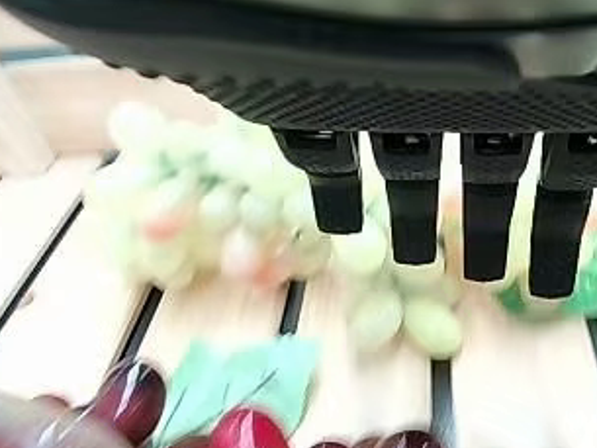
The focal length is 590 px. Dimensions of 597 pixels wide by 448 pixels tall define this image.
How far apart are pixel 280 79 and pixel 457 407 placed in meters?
0.171

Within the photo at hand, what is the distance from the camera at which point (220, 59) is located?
6.7cm

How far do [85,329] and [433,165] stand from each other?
203mm

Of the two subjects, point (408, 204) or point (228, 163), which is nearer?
point (408, 204)

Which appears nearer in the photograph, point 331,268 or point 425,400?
point 425,400

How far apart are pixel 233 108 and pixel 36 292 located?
261mm

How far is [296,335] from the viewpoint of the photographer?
255 millimetres

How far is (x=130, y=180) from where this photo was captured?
291mm

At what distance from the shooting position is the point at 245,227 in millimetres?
270

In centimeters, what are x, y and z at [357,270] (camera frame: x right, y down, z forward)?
(2.4, 1.9, 24.8)

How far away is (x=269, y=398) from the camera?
231 millimetres

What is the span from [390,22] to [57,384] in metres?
0.251

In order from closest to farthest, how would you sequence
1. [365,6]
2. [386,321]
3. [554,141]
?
[365,6] → [554,141] → [386,321]

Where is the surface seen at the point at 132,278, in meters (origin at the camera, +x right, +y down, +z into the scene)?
(-0.075, 0.027, 0.304)

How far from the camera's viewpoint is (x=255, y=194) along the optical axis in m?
0.265

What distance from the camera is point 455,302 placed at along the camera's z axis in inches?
9.61

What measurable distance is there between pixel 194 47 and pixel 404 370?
18.4 cm

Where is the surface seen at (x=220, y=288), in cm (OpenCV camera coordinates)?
(-3.5, 3.0, 28.8)

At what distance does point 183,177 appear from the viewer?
27.9cm

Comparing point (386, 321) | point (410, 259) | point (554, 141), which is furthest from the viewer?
point (386, 321)

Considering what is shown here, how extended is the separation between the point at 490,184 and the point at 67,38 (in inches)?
3.95

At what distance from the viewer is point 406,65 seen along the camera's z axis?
64 mm

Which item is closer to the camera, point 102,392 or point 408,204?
point 408,204
